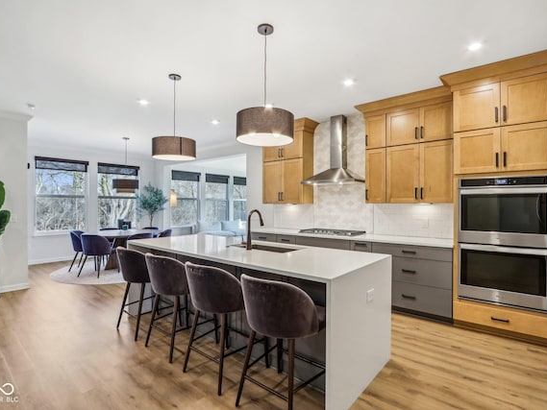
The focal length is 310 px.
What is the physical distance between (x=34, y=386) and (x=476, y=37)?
436 centimetres

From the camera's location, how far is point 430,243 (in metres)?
3.48

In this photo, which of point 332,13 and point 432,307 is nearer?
point 332,13

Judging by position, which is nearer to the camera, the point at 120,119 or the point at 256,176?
the point at 120,119

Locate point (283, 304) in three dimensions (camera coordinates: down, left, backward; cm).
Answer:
(58, -6, -181)

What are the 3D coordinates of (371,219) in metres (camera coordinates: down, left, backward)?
(0.21, -1.47, -4.59)

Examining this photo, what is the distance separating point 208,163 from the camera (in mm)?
8858

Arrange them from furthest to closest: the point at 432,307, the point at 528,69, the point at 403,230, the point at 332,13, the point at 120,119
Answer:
the point at 120,119 > the point at 403,230 > the point at 432,307 > the point at 528,69 > the point at 332,13

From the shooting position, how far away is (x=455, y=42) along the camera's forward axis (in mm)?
2611

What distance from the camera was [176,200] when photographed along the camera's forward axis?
8488 millimetres

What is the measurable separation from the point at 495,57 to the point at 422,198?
1643 mm

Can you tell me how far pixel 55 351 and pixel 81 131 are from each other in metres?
4.37

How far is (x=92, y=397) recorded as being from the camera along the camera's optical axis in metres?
2.17

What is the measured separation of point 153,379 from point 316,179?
3.20 meters

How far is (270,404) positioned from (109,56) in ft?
10.6

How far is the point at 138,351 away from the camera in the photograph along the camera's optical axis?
2.82 m

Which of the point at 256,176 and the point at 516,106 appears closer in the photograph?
the point at 516,106

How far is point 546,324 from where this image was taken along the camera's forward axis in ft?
9.15

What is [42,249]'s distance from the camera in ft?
23.3

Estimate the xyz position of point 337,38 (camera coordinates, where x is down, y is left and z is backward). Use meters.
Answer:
(-1.39, -0.54, -2.58)

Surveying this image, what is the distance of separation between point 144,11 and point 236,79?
1.29 metres

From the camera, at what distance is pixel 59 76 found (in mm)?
3405

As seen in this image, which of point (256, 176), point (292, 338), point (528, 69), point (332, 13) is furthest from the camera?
point (256, 176)
